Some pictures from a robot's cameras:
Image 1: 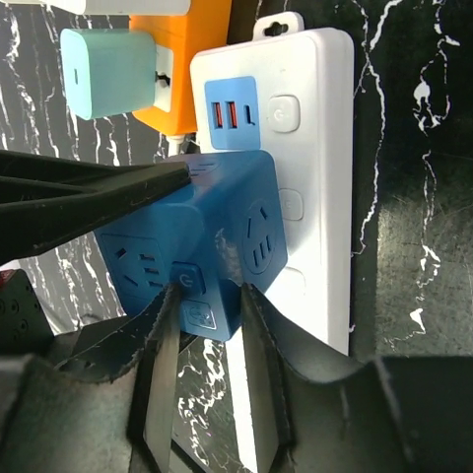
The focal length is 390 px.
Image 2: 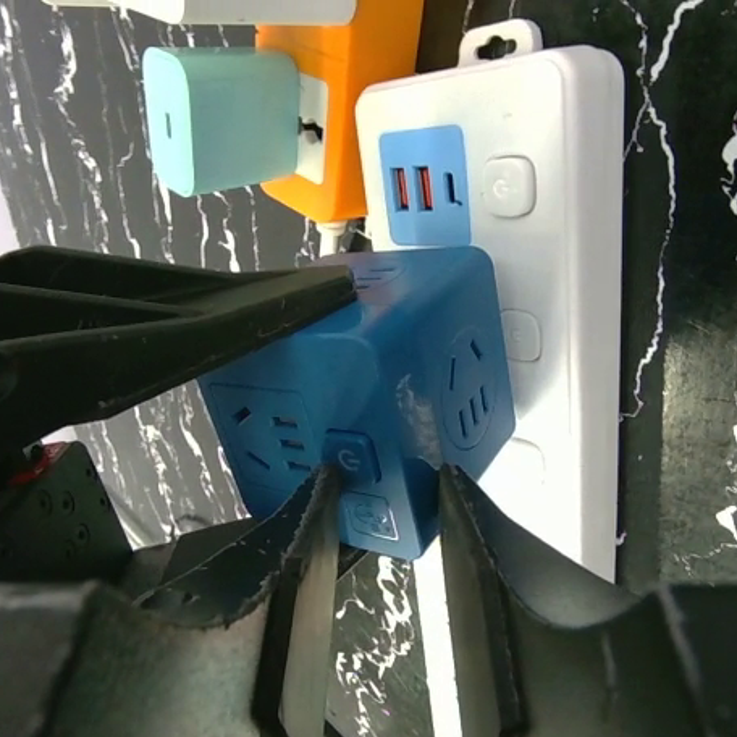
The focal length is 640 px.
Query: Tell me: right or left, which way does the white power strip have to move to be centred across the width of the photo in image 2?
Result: left
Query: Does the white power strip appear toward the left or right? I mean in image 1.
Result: right
